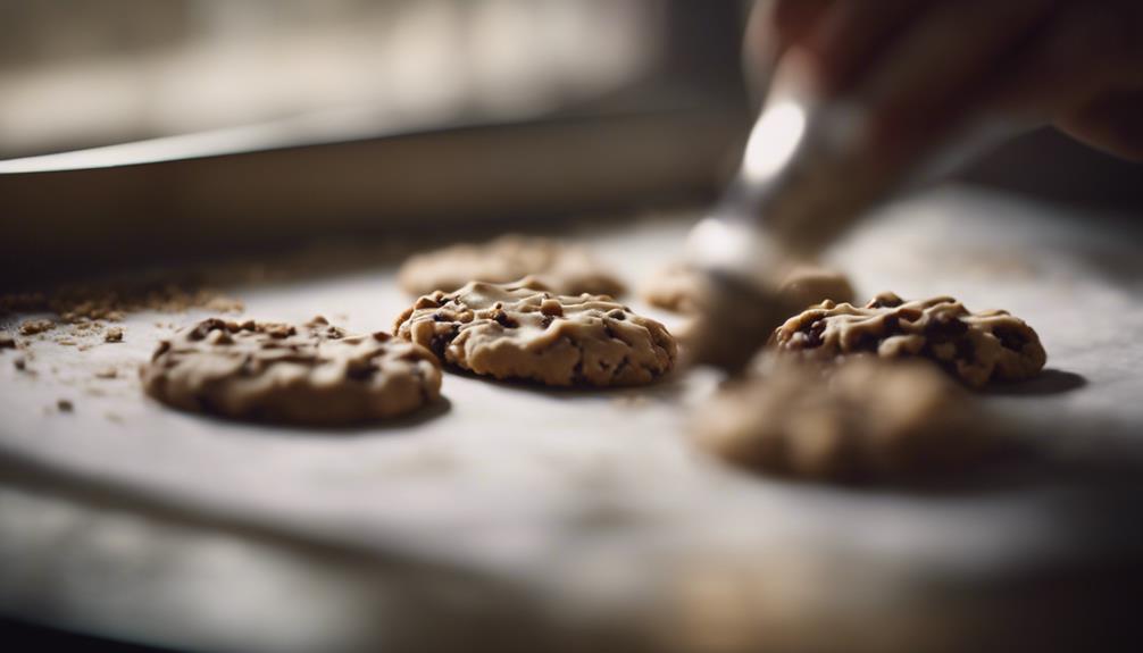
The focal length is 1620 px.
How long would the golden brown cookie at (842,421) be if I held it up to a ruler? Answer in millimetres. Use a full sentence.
The object referred to as the golden brown cookie at (842,421) is roughly 66 millimeters long.
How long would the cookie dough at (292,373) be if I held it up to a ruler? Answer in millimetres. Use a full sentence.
The object referred to as the cookie dough at (292,373) is roughly 76 millimeters long.
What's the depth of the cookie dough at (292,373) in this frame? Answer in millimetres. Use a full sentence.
In this image, the depth of the cookie dough at (292,373) is roughly 407 millimeters.
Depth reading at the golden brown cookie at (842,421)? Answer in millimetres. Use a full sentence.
The depth at the golden brown cookie at (842,421) is 373 millimeters.
